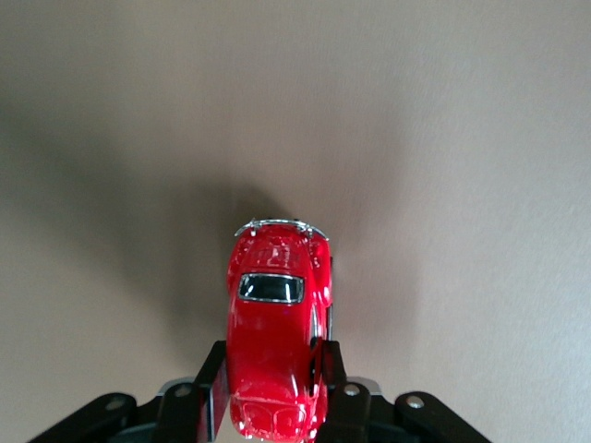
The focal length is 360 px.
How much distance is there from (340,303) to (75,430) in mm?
109

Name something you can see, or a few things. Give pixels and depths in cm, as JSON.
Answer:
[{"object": "red beetle toy", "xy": [273, 295], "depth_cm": 13.5}]

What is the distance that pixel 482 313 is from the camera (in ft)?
0.524

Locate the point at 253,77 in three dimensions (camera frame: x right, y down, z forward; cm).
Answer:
(-1.9, -6.3, 15.1)

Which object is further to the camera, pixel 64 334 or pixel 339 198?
pixel 64 334

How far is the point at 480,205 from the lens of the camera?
0.150 m

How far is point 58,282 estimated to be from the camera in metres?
0.188

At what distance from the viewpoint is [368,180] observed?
0.154 meters

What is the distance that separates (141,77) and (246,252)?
9.1cm

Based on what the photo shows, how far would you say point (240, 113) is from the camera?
155 millimetres

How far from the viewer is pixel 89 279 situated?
0.185 metres

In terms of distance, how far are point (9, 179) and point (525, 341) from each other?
0.259m

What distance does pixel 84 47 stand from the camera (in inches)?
6.22

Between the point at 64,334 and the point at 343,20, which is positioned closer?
the point at 343,20

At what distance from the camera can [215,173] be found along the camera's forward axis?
0.162 meters

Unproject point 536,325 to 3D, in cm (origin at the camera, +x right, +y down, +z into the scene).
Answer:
(10.6, 4.4, 15.7)

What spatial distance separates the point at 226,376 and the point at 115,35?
15.4 cm

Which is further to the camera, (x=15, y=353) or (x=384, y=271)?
(x=15, y=353)
